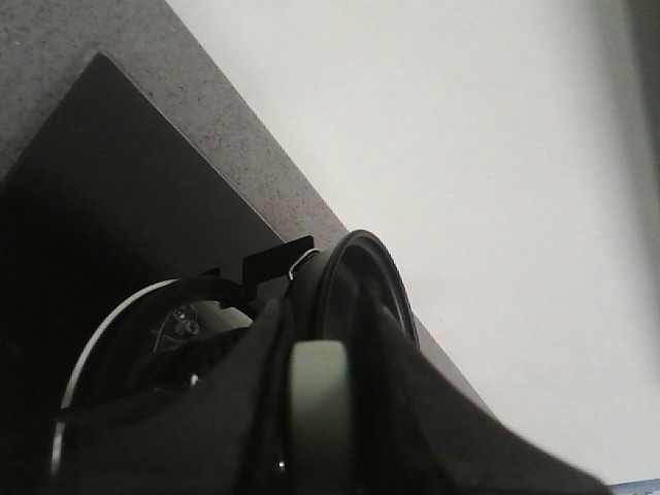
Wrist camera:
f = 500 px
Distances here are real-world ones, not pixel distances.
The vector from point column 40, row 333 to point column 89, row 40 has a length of 169 mm.
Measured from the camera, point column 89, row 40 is 286 mm away.
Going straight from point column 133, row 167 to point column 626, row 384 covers 733 mm.
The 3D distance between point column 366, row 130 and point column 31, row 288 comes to 295 mm.
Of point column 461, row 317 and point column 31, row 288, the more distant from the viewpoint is point column 461, row 317.
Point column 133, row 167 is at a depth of 281 mm.
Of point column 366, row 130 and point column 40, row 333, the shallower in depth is point column 40, row 333.
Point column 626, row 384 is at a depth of 721 mm.
